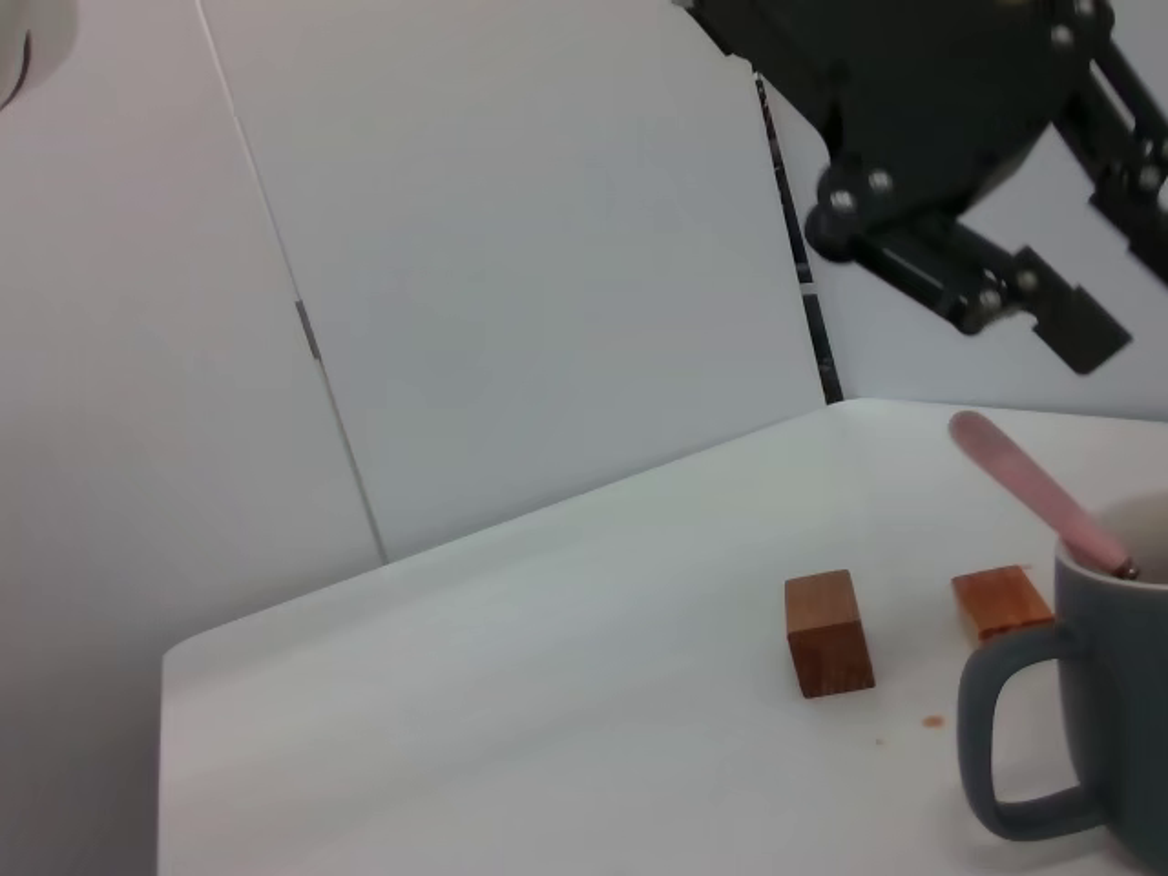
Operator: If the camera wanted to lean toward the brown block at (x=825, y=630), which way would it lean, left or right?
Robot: Right
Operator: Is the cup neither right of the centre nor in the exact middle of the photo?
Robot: No
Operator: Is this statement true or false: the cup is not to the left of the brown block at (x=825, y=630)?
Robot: True
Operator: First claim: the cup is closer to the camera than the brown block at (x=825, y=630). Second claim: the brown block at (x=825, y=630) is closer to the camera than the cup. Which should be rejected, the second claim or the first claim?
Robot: The second claim
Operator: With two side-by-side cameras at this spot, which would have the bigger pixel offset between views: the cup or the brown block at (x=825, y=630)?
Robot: The cup
